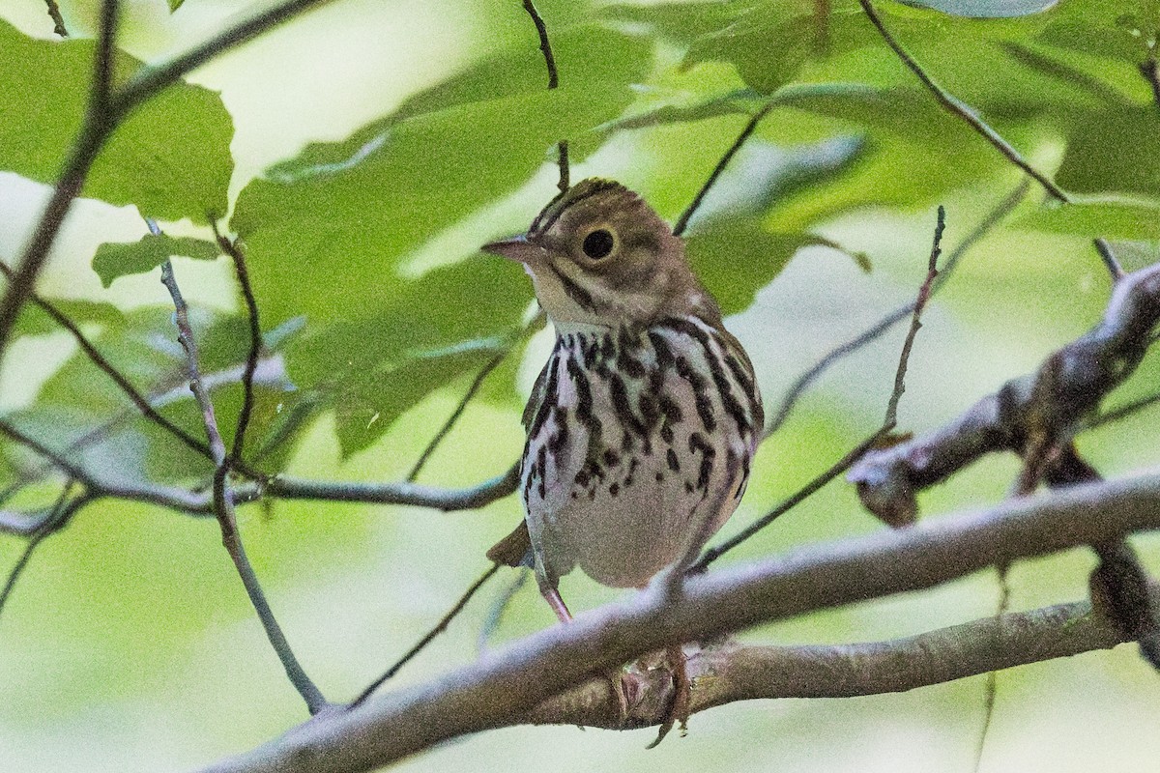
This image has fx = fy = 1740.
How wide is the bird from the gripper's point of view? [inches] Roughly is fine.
2

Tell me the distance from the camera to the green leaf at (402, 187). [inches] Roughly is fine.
14

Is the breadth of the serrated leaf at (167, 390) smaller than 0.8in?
No.

